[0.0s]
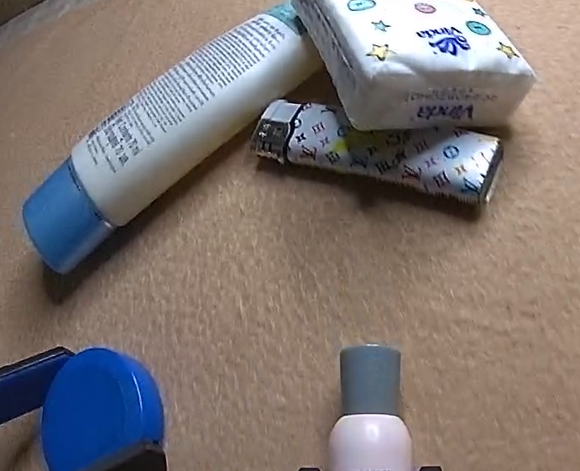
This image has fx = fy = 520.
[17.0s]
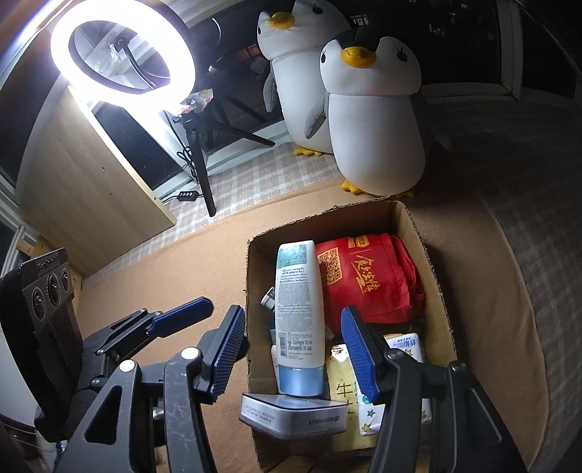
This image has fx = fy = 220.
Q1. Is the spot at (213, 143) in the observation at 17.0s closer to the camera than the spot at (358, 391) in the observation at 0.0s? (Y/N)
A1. N

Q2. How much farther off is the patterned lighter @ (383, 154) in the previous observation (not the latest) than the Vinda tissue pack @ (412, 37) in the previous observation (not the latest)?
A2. 0.020 m

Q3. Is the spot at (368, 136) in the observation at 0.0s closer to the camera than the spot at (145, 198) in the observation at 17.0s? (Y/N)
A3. Y

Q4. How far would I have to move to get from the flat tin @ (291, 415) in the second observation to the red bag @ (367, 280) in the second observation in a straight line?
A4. 0.122 m

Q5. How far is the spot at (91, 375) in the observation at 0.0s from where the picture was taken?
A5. 0.155 m

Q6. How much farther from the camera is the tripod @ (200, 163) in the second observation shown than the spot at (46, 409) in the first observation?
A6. 0.187 m

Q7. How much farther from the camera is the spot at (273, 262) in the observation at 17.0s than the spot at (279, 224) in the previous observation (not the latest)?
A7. 0.113 m

